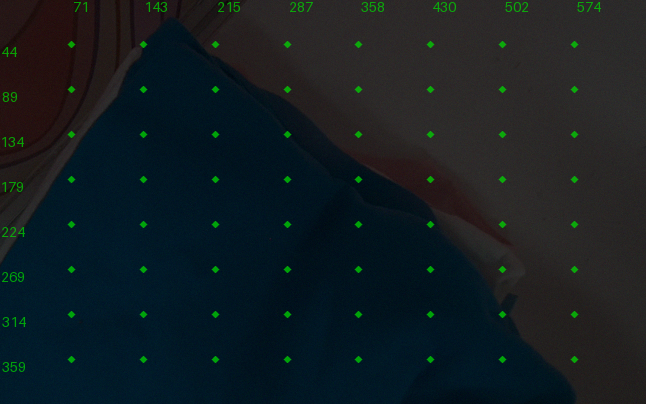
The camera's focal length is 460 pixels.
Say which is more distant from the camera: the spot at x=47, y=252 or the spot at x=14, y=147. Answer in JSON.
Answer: {"value": "spot at x=14, y=147"}
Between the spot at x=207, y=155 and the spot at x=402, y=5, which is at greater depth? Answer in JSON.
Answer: {"value": "spot at x=402, y=5"}
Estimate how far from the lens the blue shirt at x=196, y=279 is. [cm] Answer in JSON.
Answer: {"value_cm": 20.3}
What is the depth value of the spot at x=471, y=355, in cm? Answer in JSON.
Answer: {"value_cm": 18.8}
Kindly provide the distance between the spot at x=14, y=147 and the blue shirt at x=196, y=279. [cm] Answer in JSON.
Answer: {"value_cm": 18.2}
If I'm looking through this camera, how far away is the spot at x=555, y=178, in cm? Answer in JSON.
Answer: {"value_cm": 32.5}
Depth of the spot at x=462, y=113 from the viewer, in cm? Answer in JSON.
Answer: {"value_cm": 32.7}
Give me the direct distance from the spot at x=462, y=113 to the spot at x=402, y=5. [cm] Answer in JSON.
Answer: {"value_cm": 8.4}
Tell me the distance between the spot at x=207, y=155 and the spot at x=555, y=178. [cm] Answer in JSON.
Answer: {"value_cm": 23.3}
